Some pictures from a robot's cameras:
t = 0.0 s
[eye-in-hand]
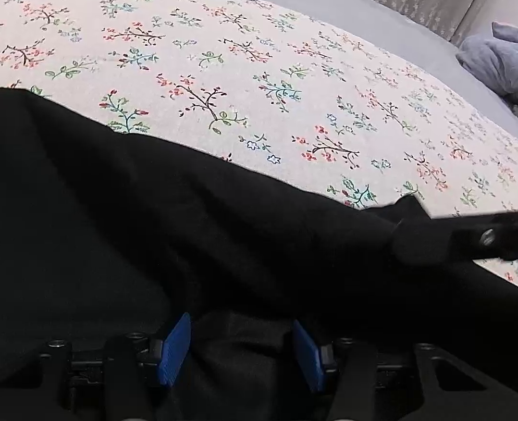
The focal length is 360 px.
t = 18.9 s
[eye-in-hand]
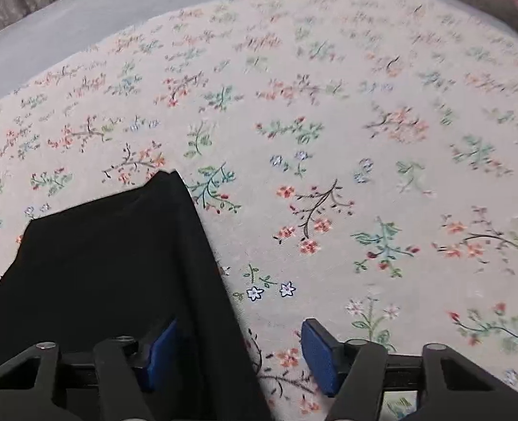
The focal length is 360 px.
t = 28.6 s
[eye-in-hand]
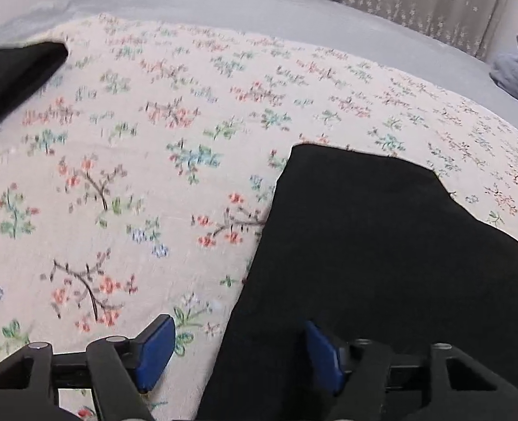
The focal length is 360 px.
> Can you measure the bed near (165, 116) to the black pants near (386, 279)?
around 235 millimeters
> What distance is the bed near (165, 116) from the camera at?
around 309 millimeters
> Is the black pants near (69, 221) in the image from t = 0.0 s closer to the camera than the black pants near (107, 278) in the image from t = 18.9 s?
yep
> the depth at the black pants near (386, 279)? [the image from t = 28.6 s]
around 182 millimeters
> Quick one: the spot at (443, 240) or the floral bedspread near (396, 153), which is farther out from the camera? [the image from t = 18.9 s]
the floral bedspread near (396, 153)
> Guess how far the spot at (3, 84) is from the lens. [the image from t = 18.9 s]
around 460 millimeters
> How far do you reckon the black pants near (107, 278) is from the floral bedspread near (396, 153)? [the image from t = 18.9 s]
around 208 millimeters
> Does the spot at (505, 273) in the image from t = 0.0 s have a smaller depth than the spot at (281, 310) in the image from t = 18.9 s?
nope
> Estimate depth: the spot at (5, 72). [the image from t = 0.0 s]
around 206 millimeters
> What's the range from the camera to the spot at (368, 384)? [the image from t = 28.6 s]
around 73 millimeters
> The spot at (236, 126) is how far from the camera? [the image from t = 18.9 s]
around 275 millimeters
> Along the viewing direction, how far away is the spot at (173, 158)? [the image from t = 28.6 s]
around 268 millimeters
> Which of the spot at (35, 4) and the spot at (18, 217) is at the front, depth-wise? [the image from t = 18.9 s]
the spot at (18, 217)
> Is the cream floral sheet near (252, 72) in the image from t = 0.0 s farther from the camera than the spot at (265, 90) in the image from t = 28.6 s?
nope
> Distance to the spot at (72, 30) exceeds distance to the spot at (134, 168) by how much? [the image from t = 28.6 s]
around 191 millimeters
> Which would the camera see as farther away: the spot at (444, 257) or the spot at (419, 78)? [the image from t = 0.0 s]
the spot at (419, 78)
